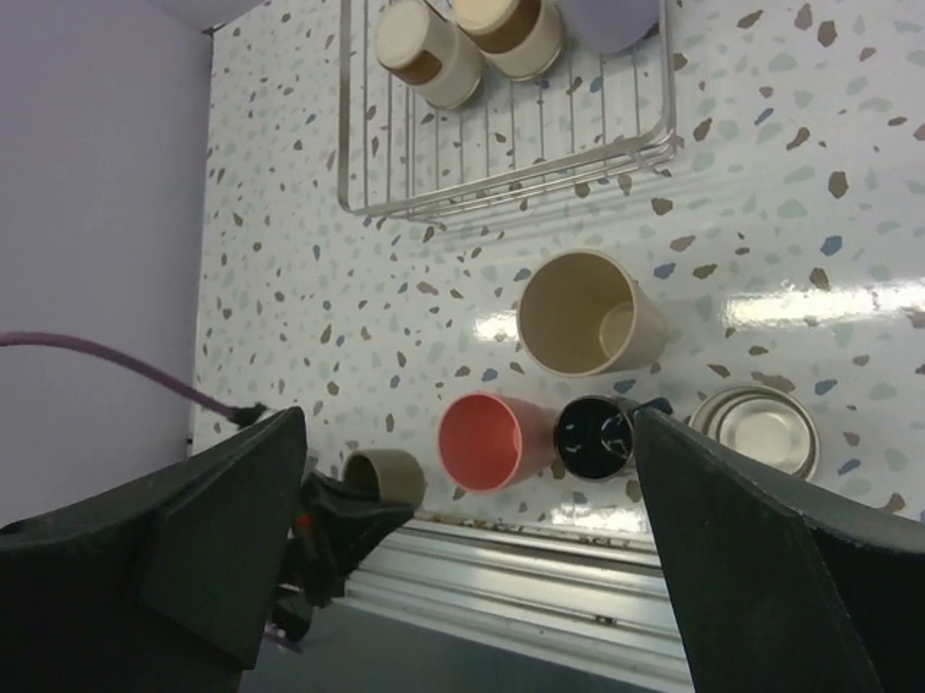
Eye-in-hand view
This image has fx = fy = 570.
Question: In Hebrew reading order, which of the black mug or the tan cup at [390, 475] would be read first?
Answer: The black mug.

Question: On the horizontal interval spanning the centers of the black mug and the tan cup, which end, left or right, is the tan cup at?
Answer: Left.

